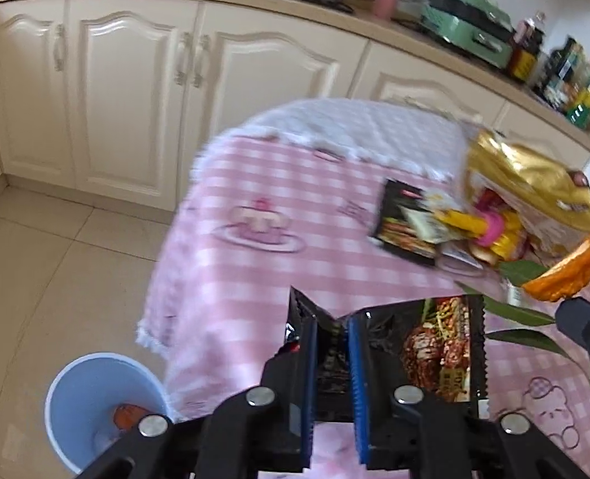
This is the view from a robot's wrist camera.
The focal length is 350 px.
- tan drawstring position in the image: can't see any tan drawstring
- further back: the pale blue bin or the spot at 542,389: the pale blue bin
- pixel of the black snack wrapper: 440,349
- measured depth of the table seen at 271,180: 27.1 cm
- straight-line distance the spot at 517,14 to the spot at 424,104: 82.6 cm
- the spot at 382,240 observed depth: 24.6 cm
